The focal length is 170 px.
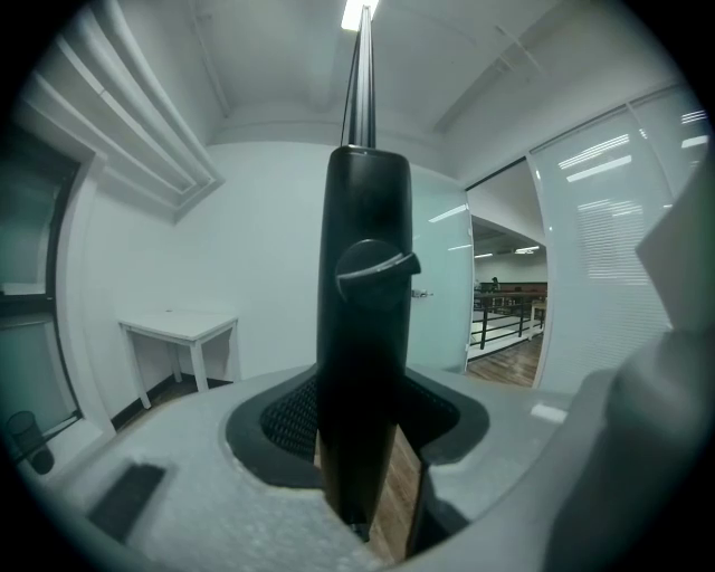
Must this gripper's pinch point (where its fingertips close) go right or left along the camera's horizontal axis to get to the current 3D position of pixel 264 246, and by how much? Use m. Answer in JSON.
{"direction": "left", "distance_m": 0.843}

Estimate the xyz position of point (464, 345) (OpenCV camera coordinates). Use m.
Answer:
(1.278, 0.760, 1.776)

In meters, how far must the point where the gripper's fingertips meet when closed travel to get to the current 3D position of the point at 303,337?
1.496

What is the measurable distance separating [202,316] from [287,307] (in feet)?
2.545

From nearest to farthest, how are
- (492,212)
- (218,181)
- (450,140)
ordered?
(218,181)
(450,140)
(492,212)

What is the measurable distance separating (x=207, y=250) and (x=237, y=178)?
765 millimetres

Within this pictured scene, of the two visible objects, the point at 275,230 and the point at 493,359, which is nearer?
the point at 275,230

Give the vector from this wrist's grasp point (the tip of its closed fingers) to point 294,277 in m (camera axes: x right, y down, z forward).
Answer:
(-0.569, -0.101, 1.318)

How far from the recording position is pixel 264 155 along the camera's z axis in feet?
4.400

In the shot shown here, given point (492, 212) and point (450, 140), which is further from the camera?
point (492, 212)

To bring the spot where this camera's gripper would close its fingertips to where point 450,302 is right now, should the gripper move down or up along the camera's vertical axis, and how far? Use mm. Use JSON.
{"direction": "down", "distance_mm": 158}

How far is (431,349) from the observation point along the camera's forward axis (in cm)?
166.7

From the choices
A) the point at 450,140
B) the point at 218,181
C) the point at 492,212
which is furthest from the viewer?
the point at 492,212

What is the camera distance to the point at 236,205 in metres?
1.301

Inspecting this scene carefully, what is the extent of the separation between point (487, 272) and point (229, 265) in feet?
11.196

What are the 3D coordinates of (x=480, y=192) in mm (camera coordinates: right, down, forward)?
(1912, -1412, 2106)

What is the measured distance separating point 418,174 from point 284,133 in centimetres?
159.6

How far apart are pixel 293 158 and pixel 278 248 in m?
0.952

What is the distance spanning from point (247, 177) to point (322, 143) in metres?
0.885

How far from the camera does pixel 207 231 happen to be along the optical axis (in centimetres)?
124.2

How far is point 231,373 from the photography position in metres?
1.289

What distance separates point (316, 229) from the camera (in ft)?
4.793

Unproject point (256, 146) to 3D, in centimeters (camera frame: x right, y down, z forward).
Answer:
(-106.6, -142.8, 131.9)

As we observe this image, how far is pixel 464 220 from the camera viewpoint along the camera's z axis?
1788 mm

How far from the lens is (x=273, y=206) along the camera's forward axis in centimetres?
137.6

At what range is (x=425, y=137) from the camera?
191.7 centimetres

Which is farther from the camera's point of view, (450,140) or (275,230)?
(450,140)
